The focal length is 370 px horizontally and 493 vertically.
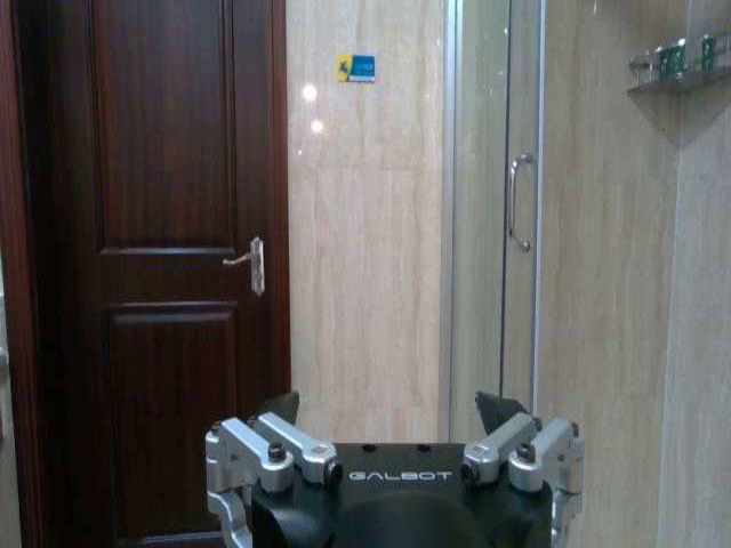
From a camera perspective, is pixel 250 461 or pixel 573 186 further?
pixel 573 186

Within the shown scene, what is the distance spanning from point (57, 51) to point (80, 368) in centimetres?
77.2

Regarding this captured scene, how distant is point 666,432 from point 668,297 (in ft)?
1.298

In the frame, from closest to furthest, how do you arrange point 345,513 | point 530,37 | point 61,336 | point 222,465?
point 345,513 < point 222,465 < point 530,37 < point 61,336

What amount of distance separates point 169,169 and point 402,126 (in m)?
0.795

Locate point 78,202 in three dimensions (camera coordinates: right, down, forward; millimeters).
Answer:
(-964, -193, 1198)

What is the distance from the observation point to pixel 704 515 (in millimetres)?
1298

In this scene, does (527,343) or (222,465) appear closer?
(222,465)

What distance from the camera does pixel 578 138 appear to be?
4.427ft

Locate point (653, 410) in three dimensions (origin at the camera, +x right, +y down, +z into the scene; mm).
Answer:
(1103, 379, 1427)

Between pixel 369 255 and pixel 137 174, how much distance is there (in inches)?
31.62

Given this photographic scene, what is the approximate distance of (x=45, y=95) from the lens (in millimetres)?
1143

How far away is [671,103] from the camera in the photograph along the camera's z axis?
4.522ft

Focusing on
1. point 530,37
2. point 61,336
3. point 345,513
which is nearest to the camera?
point 345,513

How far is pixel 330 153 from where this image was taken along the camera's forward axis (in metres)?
1.213

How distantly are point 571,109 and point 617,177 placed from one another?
0.863 ft

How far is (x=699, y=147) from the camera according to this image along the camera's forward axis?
4.340 ft

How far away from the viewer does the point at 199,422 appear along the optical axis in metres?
1.283

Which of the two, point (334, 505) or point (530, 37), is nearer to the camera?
point (334, 505)

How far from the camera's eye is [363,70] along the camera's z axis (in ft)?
3.987

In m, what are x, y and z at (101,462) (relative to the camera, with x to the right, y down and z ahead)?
(-0.922, 0.467, 1.243)

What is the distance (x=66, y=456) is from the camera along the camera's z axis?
1.218 metres

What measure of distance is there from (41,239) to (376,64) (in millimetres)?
1130
